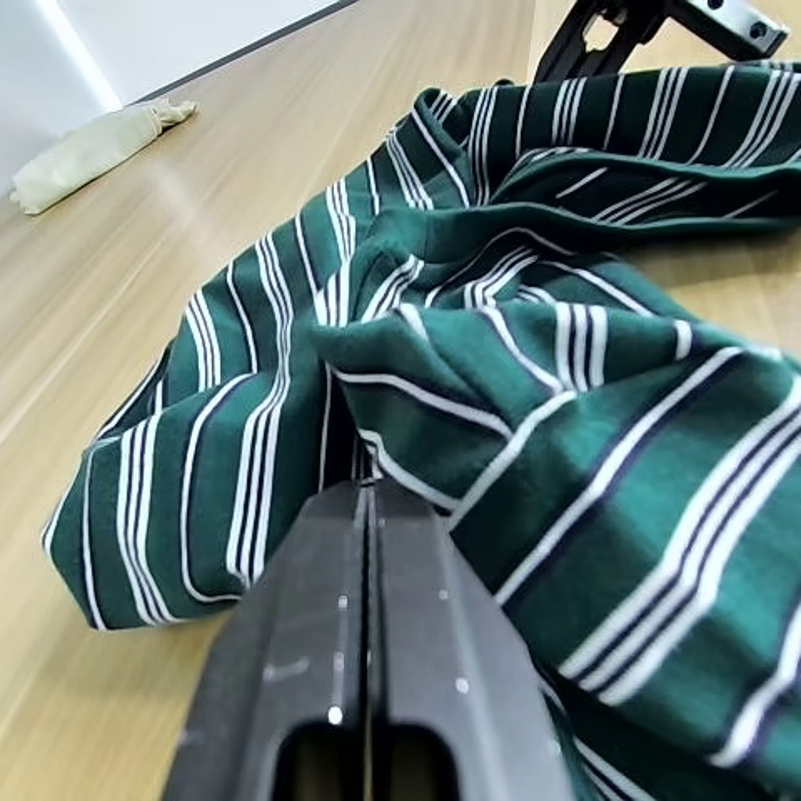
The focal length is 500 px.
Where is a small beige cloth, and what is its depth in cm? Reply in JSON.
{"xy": [100, 137], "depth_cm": 55.8}
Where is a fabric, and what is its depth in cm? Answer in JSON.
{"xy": [568, 418], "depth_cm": 7.3}
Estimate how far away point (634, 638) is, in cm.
6.4
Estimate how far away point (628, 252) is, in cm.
17.9
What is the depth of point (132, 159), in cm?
54.4
